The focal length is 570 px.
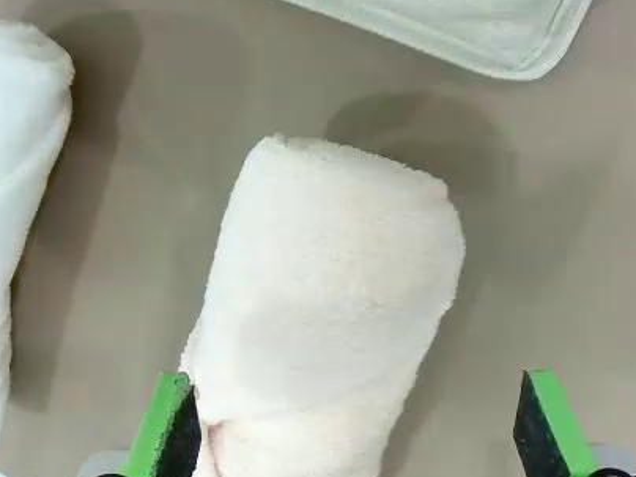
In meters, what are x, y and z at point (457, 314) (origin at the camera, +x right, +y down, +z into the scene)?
(0.055, 0.030, 0.217)

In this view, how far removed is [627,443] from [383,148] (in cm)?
16.2

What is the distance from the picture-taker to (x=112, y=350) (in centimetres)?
26.5

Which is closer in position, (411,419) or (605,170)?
(605,170)

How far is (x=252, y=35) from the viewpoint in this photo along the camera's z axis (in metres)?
0.225

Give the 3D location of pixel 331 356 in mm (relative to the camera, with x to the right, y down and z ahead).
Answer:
(4, 35, 167)

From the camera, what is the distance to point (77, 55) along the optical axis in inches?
9.79

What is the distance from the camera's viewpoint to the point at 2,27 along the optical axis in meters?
0.205

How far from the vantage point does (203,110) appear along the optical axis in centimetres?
23.5

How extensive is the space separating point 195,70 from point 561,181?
157mm

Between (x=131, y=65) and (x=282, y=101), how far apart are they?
7.6cm

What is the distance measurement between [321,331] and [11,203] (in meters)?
0.140

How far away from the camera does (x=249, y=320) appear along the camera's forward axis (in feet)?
0.556

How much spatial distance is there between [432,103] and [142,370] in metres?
0.180

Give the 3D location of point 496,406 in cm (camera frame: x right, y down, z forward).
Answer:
(7.3, 6.9, 21.8)

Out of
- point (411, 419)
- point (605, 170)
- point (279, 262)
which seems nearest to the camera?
point (279, 262)

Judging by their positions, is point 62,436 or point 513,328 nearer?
point 513,328

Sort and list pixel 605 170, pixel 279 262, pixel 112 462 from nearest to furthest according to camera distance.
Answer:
pixel 112 462
pixel 279 262
pixel 605 170

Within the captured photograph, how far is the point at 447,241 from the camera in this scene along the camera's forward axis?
16.7 cm

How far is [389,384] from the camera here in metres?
0.175

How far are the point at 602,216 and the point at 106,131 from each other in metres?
0.217

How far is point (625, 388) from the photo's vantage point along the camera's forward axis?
20.3 centimetres
